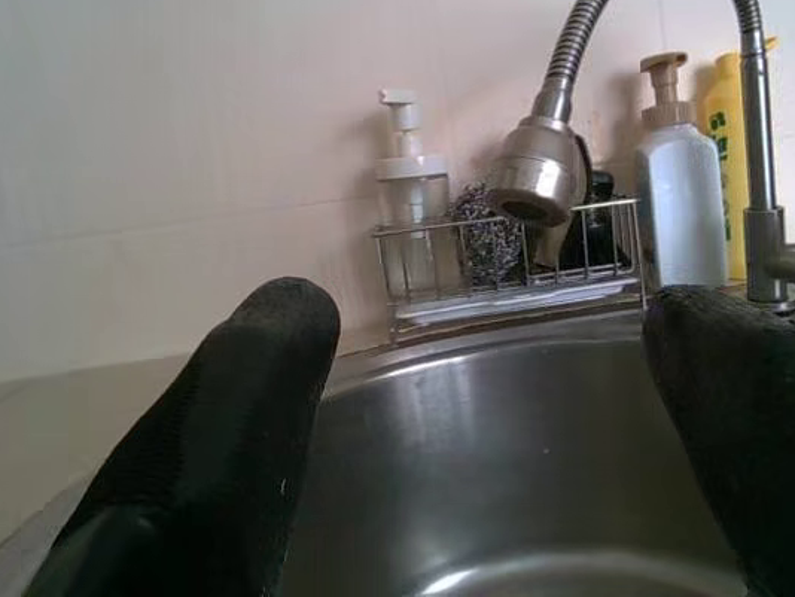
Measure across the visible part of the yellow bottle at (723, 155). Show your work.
Physical size ~ 18.3 cm
Edge pixels: (716, 59), (733, 279)
Apparent size = sqrt((733 - 716)**2 + (279 - 59)**2) = 221 px
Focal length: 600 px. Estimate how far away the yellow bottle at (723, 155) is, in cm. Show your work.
Distance from the camera = focal length * physical size / apparent size = 600 * 18.3 / 221 = 49.7 cm
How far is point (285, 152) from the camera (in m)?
0.500
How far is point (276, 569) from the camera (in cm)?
7.6
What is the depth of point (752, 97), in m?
0.404
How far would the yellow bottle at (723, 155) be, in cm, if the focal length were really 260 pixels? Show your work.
Distance from the camera = focal length * physical size / apparent size = 260 * 18.3 / 221 = 21.5 cm
